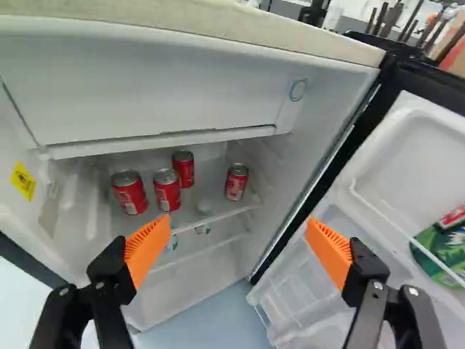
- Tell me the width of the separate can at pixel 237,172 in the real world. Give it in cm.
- 5.0 cm
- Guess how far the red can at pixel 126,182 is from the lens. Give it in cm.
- Its depth is about 36.5 cm.
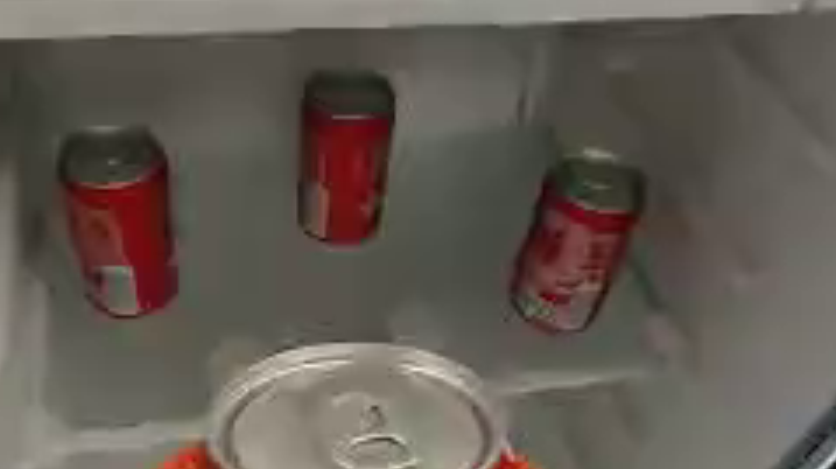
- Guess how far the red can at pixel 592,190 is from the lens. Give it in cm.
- Its depth is about 45.6 cm.
